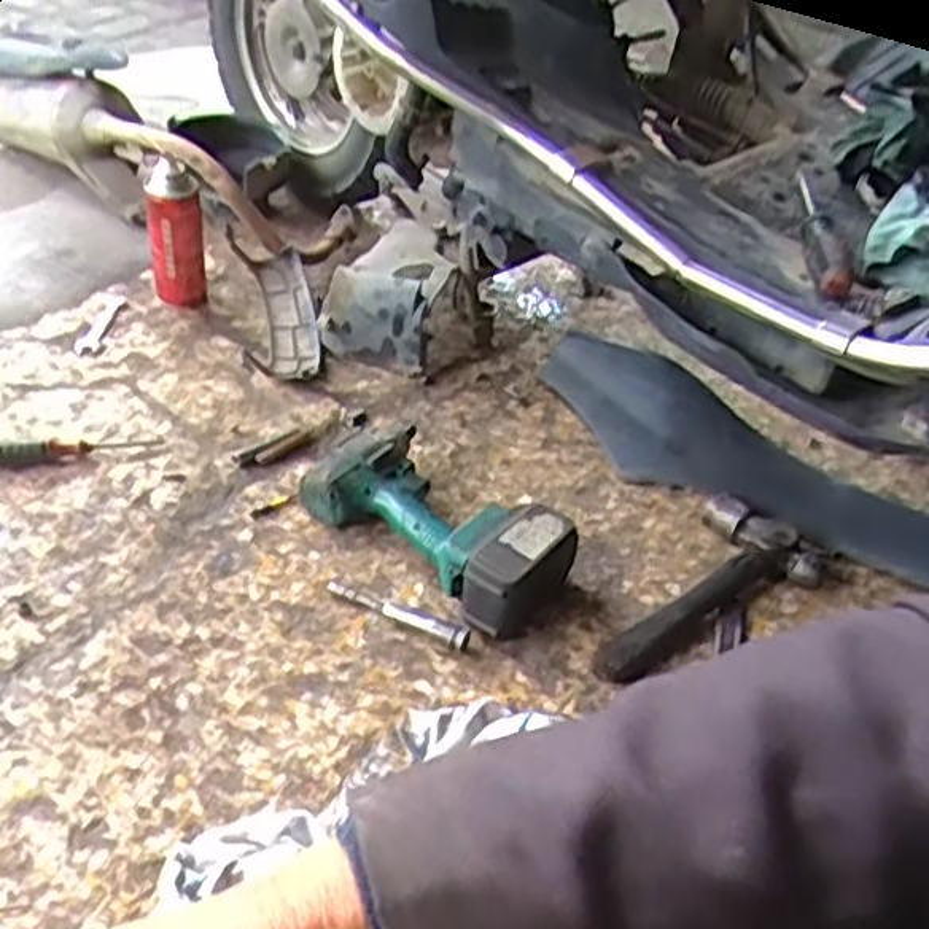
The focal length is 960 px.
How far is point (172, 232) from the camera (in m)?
1.070
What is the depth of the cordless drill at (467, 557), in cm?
88.1
